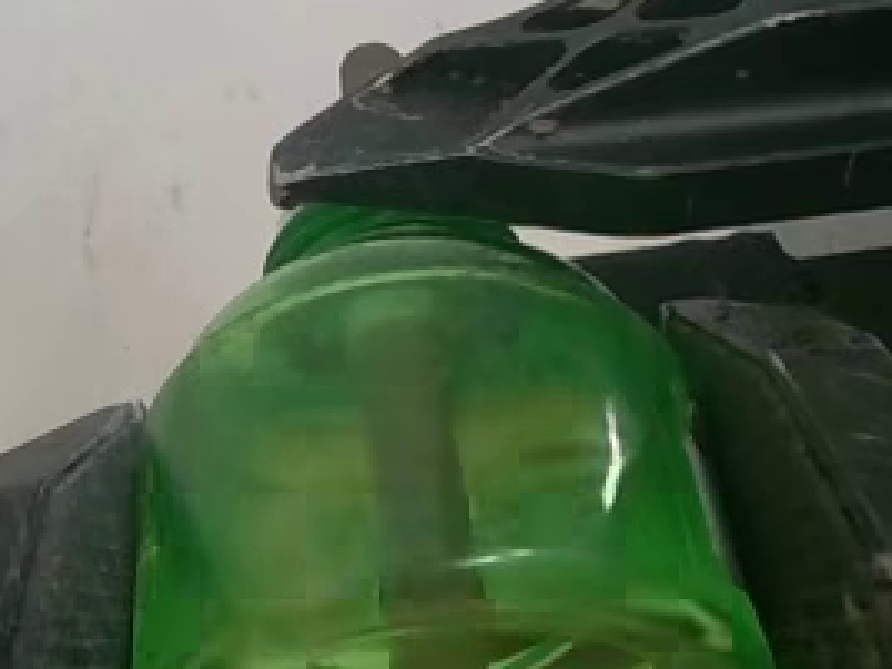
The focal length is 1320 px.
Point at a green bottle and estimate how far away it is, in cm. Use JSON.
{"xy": [444, 614], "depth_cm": 7.7}
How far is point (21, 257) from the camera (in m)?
0.287
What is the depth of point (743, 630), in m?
0.082
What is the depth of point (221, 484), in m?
0.086
